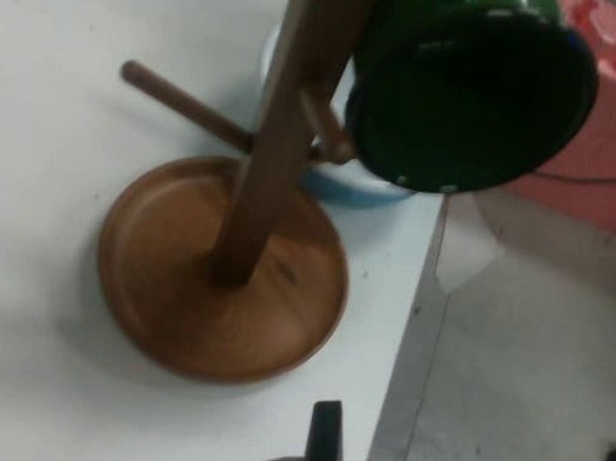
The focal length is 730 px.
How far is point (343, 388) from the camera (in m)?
0.45
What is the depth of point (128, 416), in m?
0.40
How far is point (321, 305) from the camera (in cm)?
46.2
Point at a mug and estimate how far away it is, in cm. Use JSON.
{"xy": [469, 103], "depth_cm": 30.8}
